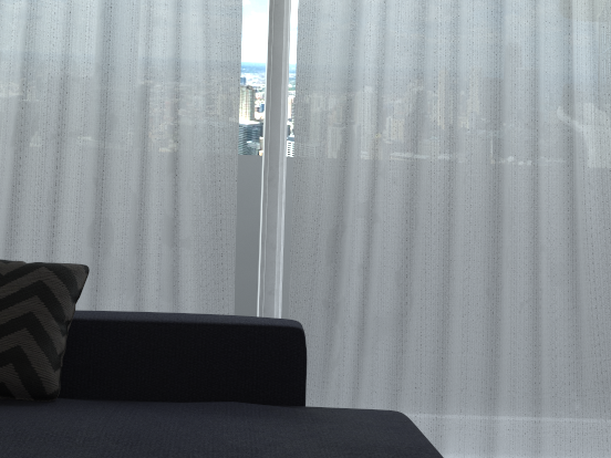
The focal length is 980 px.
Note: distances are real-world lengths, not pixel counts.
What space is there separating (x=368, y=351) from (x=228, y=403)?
2.95 ft

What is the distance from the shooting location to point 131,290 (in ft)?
10.6

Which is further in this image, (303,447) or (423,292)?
(423,292)

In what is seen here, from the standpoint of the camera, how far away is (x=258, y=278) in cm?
337

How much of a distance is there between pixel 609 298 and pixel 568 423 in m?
0.42

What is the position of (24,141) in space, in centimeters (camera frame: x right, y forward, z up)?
(-92, 315, 29)

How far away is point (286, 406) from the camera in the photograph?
2.58 metres

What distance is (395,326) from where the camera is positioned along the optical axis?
3234 millimetres

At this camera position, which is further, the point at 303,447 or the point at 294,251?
the point at 294,251

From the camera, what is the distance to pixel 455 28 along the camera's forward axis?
10.6 ft

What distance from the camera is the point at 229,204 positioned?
3241 millimetres

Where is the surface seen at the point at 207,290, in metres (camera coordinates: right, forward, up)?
(-0.32, 3.26, -0.20)

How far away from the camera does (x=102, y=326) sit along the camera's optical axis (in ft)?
8.45

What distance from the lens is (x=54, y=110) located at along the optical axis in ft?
10.5

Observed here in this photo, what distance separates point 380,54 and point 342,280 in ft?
2.46

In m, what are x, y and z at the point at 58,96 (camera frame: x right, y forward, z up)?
(-0.82, 3.18, 0.44)

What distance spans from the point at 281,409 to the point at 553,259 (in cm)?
128

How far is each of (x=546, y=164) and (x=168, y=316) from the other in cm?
142

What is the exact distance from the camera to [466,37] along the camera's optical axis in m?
3.28

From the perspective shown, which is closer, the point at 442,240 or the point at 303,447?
the point at 303,447

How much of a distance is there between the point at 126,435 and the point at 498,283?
1.56m
